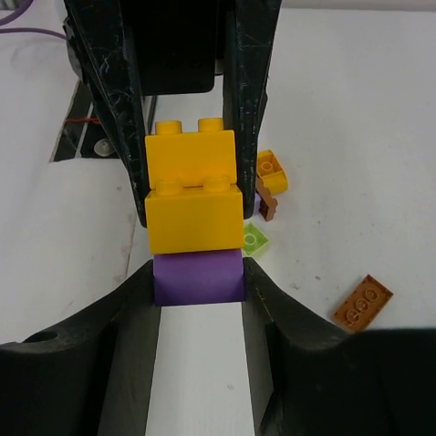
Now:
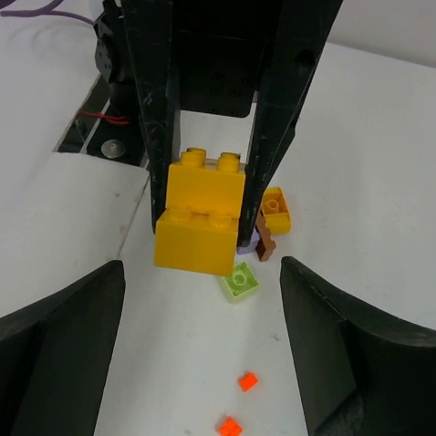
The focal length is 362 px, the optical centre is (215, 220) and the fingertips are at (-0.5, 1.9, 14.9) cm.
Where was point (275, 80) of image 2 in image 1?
[244, 19]
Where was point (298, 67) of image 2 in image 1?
[266, 0]
